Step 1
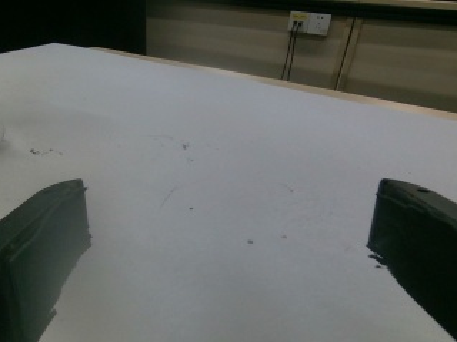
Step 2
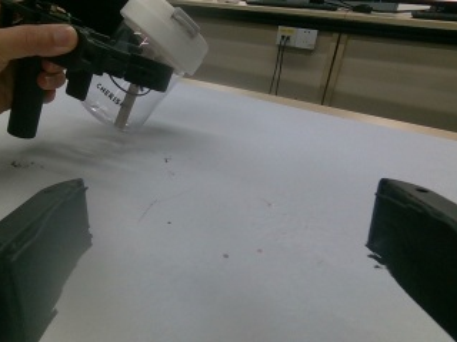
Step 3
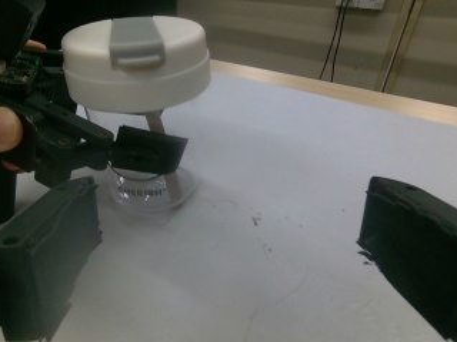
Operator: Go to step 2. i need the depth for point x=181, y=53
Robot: 25.9 centimeters
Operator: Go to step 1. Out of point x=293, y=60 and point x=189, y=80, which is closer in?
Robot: Point x=189, y=80
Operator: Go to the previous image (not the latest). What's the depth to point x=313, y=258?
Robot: 19.6 centimeters
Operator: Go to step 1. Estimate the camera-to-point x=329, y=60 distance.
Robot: 144.3 centimeters
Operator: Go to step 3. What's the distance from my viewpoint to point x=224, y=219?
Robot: 21.3 centimeters
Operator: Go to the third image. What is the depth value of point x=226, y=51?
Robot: 157.4 centimeters
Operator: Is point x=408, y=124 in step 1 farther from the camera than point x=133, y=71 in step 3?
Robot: Yes
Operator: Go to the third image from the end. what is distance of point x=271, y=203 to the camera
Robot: 22.3 centimeters
